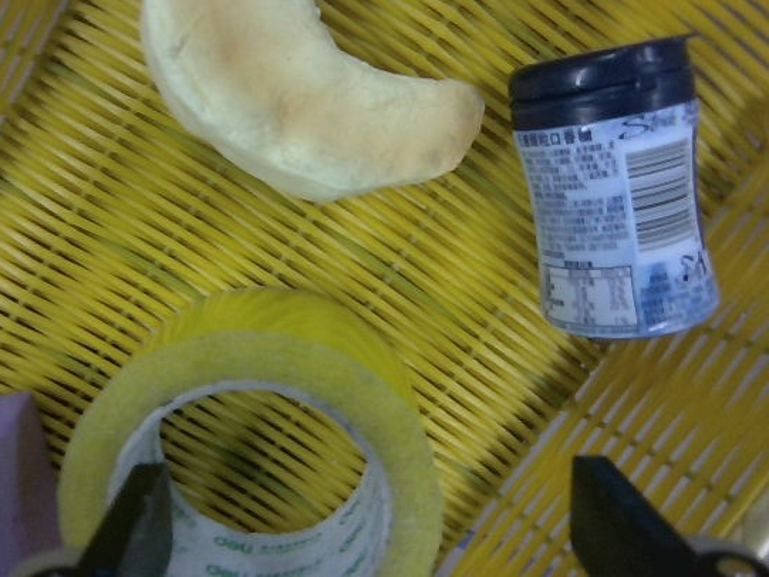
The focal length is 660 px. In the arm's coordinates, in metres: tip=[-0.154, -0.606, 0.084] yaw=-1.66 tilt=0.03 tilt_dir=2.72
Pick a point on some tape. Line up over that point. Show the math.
Tape: at (296, 346)
Going straight down, the gripper lands at: (361, 435)
Offset right in the image: about -0.017 m
Offset up in the image: about 0.027 m
Image right, in the arm's axes = (cos(yaw), sin(yaw)) = (cos(-1.66), sin(-1.66)) = (-0.089, -0.996)
Image up, in the arm's axes = (-sin(yaw), cos(yaw)) = (0.996, -0.089)
Move = offset right * image right + offset up * image up = -0.017 * (-0.089, -0.996) + 0.027 * (0.996, -0.089) = (0.028, 0.015) m
New position = tip + move = (-0.154, -0.606) + (0.028, 0.015) = (-0.126, -0.591) m
Distance to move = sqrt(0.028^2 + 0.015^2) = 0.032 m
Lined up already (within 0.02 m)? 0.032 >= 0.02, so no
